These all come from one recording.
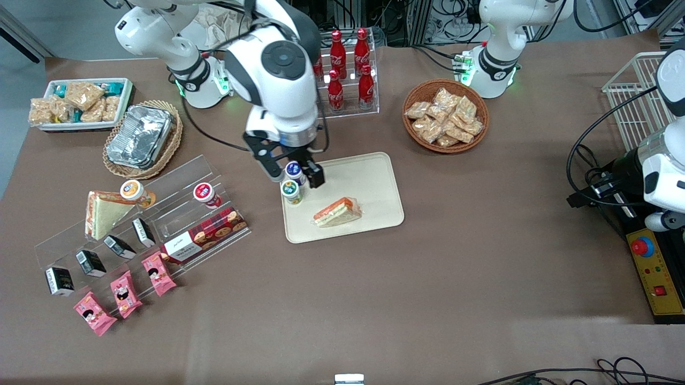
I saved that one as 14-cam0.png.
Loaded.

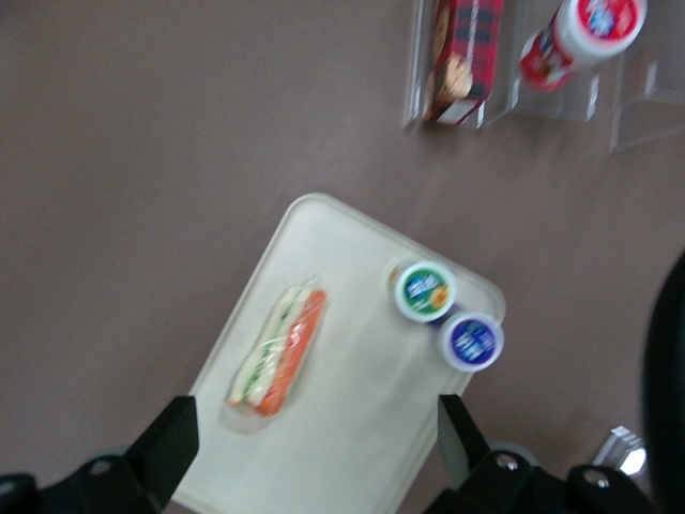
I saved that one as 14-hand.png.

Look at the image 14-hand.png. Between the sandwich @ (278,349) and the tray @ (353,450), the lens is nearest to the sandwich.
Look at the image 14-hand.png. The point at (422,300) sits 15.0 inches from the camera.
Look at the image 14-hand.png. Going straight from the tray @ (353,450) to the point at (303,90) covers 16.1 inches.
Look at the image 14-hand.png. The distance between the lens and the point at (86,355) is 18.1 inches.
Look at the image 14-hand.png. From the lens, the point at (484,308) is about 18.3 inches away.
